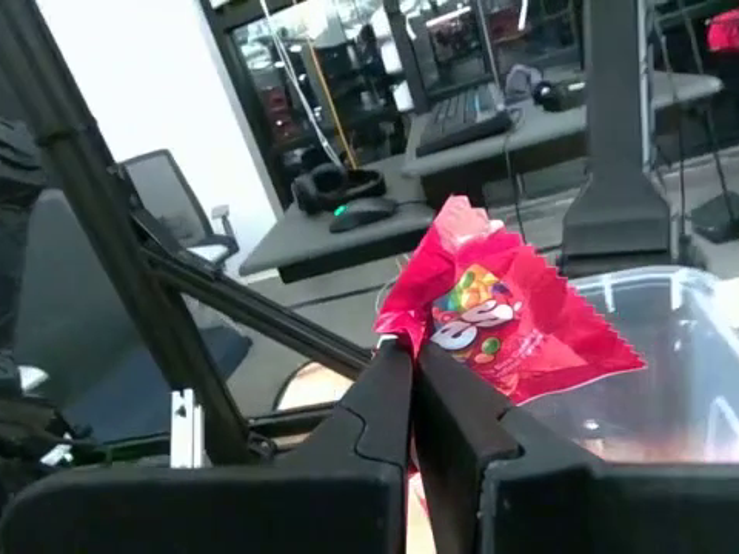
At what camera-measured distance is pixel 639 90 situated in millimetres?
335

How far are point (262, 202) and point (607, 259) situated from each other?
10.486 feet

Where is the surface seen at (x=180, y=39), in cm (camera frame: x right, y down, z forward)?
(-113.7, -143.4, 299.3)

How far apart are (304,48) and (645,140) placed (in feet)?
10.249

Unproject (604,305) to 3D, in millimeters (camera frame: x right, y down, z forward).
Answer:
(139, 17, 296)

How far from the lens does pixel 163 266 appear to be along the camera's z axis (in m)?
0.380

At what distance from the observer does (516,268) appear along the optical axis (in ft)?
0.379

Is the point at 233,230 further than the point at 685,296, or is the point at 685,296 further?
the point at 233,230

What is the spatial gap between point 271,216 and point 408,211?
266.2 cm

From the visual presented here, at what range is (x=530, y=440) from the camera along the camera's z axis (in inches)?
2.50

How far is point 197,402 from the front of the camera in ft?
1.416

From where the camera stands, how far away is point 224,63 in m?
3.115

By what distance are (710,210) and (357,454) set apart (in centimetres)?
286.8

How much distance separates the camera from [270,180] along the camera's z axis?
3.360 metres

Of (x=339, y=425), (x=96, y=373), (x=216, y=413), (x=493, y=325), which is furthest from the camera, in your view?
(x=96, y=373)

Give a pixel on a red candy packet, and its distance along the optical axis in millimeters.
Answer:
(498, 314), 113 millimeters

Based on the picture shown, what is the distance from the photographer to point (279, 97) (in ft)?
10.627

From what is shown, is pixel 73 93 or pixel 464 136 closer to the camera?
pixel 73 93
